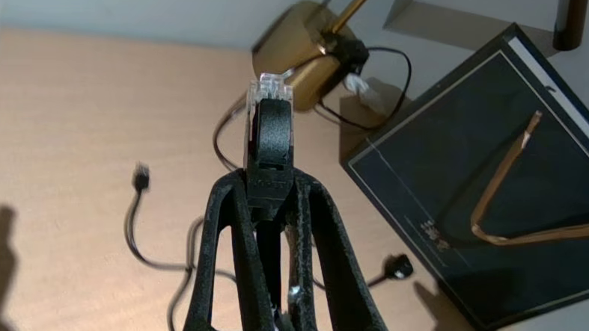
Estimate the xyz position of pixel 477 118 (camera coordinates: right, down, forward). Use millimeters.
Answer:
(219, -56, 637)

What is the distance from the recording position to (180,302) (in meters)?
0.430

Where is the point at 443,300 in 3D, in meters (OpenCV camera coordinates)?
(0.211, 0.196, 0.720)

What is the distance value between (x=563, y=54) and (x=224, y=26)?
475mm

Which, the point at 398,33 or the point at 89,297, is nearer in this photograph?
the point at 89,297

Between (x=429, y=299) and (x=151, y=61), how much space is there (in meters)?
0.497

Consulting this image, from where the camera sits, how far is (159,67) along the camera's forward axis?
606mm

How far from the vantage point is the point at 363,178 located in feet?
2.429

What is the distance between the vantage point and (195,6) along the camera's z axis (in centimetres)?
61.9

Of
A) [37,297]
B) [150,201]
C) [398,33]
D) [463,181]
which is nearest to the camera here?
[37,297]

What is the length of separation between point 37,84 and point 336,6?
0.481 m

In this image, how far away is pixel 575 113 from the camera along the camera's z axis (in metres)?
0.588

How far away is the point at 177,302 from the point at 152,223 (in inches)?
3.30

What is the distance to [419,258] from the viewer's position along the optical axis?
74.3 cm

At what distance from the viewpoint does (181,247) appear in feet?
1.532

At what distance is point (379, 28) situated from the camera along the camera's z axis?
90.9 centimetres

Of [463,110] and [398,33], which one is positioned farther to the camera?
[398,33]

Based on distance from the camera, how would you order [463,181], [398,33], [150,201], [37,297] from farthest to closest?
1. [398,33]
2. [463,181]
3. [150,201]
4. [37,297]

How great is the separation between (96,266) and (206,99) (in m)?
0.293

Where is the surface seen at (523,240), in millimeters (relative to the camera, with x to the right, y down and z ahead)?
(291, 99, 664)

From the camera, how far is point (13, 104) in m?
0.440

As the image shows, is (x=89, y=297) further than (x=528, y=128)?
No

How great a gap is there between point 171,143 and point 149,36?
0.167 metres
